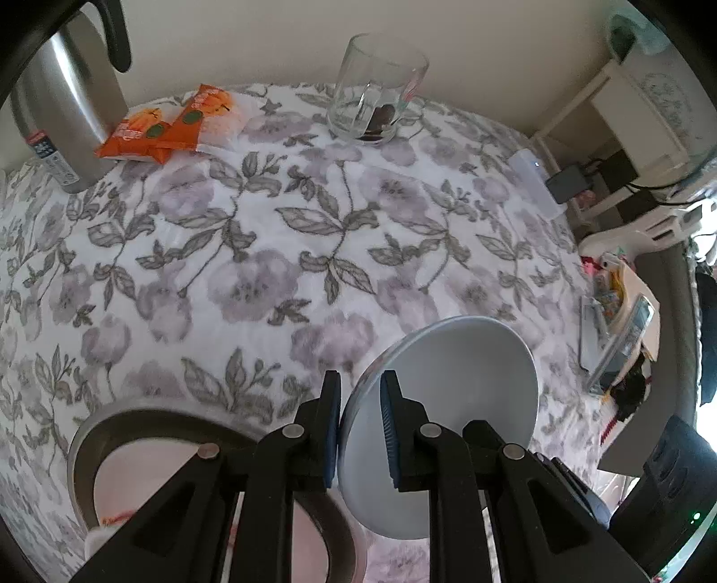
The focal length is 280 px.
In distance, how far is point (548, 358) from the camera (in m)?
0.273

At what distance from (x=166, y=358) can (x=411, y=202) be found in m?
0.268

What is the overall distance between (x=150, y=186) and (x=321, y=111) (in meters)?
0.210

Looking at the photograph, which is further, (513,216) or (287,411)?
(513,216)

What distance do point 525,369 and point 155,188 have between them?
1.097 ft

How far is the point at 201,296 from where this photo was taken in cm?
19.7

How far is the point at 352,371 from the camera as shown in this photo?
21.5cm

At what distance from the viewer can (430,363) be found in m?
0.128

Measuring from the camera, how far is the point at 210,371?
18.7cm

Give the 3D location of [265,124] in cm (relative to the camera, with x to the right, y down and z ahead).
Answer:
(-10.1, -20.3, 24.3)

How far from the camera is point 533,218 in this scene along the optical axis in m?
0.319

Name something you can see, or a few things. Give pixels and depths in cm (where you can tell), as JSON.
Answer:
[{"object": "steel thermos jug", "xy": [67, 102]}, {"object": "grey-rimmed plate", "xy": [135, 422], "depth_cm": 11.5}, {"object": "glass mug", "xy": [376, 102]}, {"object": "flowery tablecloth", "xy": [251, 251], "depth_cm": 21.4}, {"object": "white box", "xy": [535, 181], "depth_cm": 31.2}]

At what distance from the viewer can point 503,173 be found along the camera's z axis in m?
0.322

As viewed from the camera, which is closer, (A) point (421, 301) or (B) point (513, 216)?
(A) point (421, 301)

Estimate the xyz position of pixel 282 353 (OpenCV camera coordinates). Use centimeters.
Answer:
(-5.8, 3.5, 20.5)

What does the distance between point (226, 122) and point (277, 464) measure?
279 mm

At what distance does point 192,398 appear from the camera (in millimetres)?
178

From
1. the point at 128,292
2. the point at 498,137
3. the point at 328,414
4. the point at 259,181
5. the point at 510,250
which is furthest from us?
the point at 498,137
